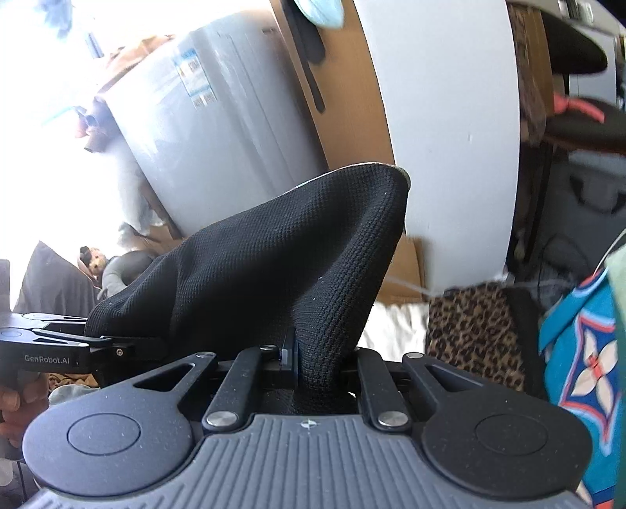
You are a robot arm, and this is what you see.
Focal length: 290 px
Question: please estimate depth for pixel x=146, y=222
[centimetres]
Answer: 89.8 cm.

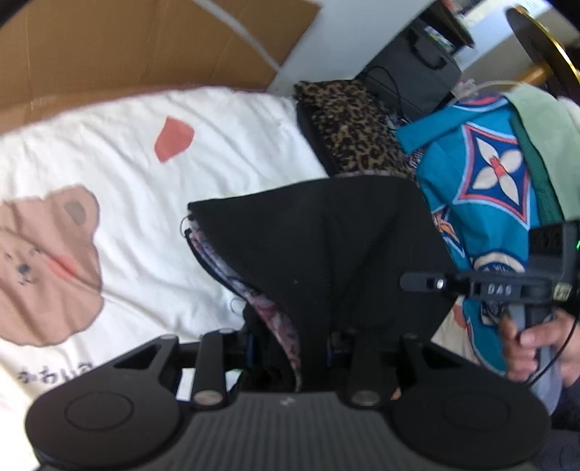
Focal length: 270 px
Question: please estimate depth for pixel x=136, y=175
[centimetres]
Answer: 22.2 cm.

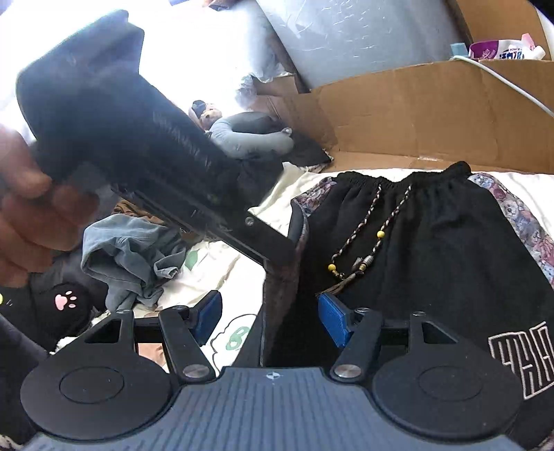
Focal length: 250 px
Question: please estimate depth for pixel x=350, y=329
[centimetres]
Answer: 8.6 cm.

